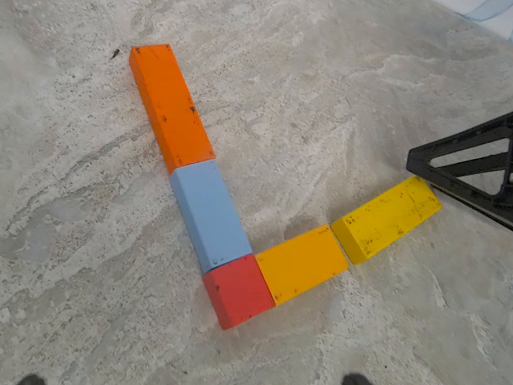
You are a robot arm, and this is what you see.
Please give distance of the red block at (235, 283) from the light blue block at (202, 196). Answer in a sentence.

The vector from the red block at (235, 283) to the light blue block at (202, 196) has a length of 5.1 cm.

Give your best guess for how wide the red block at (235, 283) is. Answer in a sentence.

From the image, the width of the red block at (235, 283) is estimated at 3.2 cm.

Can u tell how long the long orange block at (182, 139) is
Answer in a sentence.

At full length, the long orange block at (182, 139) measures close to 8.6 cm.

